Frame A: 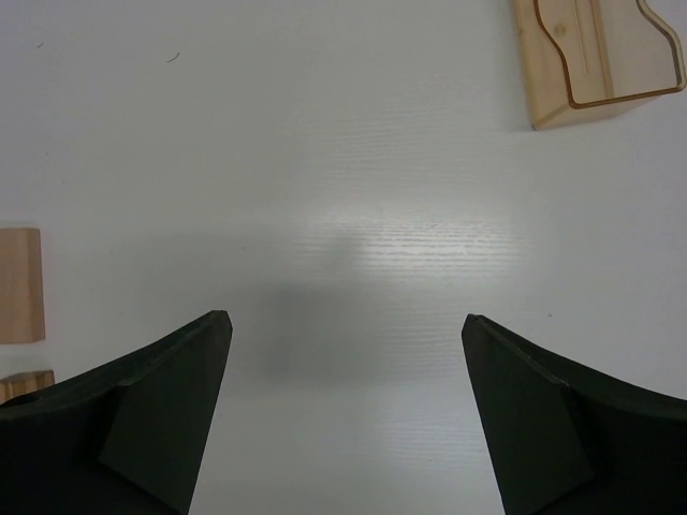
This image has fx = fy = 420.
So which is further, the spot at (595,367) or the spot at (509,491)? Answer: The spot at (595,367)
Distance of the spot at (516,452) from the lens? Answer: Approx. 10cm
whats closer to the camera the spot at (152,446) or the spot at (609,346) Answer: The spot at (152,446)
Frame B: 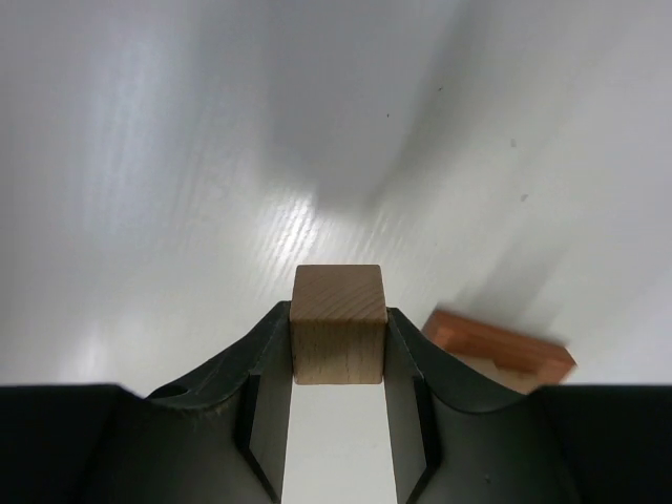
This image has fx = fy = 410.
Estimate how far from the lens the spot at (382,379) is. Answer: Approx. 14cm
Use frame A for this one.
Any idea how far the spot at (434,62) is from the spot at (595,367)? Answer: Approx. 28cm
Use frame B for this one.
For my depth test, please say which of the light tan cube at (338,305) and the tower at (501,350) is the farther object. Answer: The tower
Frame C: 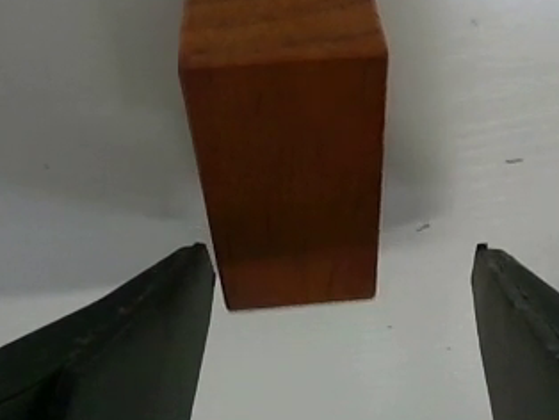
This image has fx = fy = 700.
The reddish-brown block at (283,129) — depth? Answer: Approx. 10cm
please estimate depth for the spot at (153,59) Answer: Approx. 13cm
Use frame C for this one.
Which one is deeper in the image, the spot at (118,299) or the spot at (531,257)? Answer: The spot at (531,257)
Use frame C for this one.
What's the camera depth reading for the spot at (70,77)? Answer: Approx. 13cm
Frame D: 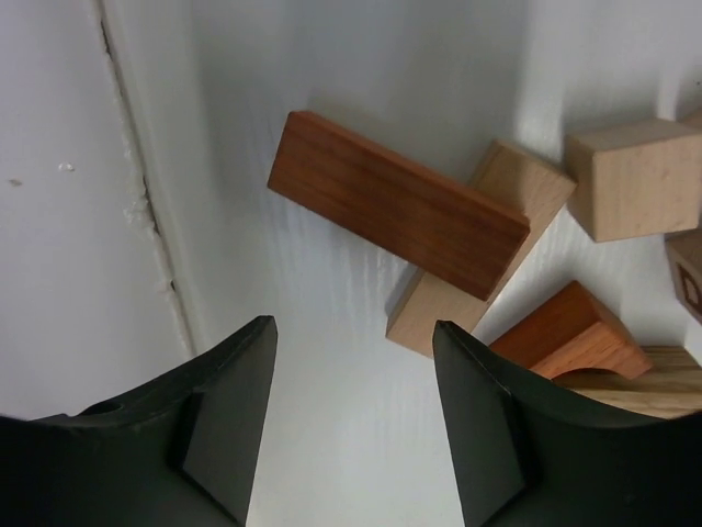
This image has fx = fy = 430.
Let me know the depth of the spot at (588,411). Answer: Approx. 7cm
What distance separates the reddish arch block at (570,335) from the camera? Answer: Approx. 16cm
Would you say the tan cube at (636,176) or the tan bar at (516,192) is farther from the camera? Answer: The tan bar
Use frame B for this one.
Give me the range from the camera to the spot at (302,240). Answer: Approx. 20cm
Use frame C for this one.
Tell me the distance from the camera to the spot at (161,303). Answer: Approx. 12cm
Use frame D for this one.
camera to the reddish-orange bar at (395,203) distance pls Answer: Approx. 15cm
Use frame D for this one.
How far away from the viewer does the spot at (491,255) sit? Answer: Approx. 15cm
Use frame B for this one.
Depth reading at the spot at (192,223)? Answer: Approx. 19cm
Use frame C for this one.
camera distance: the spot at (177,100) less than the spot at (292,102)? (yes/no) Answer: No
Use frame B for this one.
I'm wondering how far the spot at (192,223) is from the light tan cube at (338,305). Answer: Approx. 10cm
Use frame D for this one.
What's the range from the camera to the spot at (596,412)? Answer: Approx. 7cm
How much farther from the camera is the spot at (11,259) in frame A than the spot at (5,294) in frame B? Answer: 11cm
